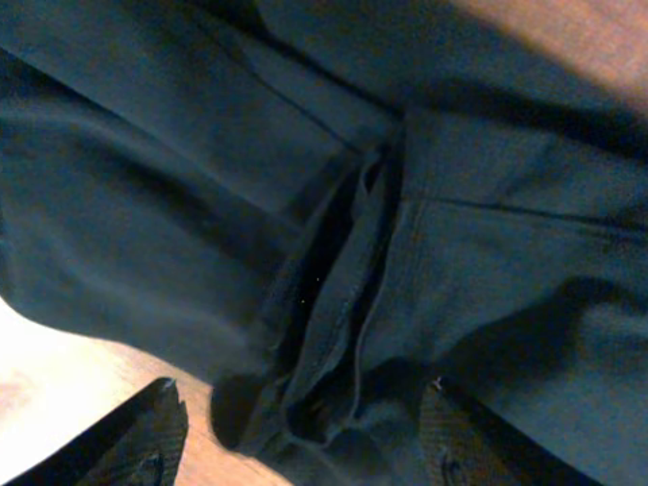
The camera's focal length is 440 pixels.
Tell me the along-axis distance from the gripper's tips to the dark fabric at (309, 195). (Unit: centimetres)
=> 11 centimetres
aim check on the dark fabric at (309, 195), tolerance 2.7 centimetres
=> yes
